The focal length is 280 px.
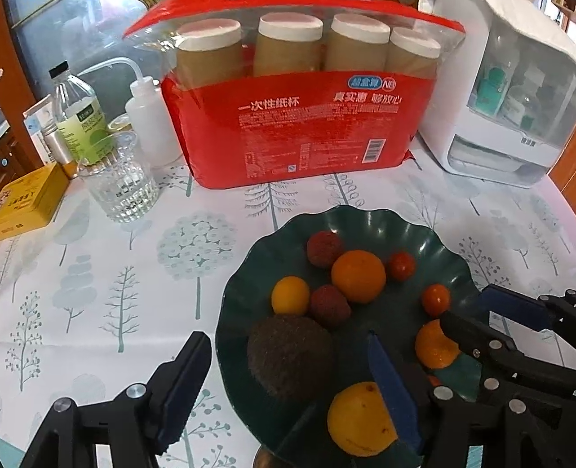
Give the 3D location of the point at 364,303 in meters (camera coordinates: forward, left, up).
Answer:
(0.229, -0.067, -0.060)

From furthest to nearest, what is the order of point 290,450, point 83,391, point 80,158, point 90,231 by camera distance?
1. point 80,158
2. point 90,231
3. point 83,391
4. point 290,450

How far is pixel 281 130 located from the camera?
0.852 ft

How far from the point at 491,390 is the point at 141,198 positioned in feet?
1.18

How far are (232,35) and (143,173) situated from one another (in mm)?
197

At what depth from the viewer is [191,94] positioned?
0.20m

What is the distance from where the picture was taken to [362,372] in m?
0.20

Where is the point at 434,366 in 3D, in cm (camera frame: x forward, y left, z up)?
(17.7, -11.7, -10.1)

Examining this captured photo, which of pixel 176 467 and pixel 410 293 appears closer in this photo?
pixel 176 467

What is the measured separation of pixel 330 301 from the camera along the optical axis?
205 mm

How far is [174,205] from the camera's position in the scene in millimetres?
312

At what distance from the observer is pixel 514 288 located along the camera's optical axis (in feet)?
0.79

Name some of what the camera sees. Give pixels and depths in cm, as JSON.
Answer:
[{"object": "avocado", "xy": [288, 357], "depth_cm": 15.5}]

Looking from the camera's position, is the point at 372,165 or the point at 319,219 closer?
the point at 319,219

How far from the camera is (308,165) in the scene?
31.5cm

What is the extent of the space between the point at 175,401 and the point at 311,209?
0.841 feet

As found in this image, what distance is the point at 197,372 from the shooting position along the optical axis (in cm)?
9.1

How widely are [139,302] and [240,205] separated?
15.2 cm
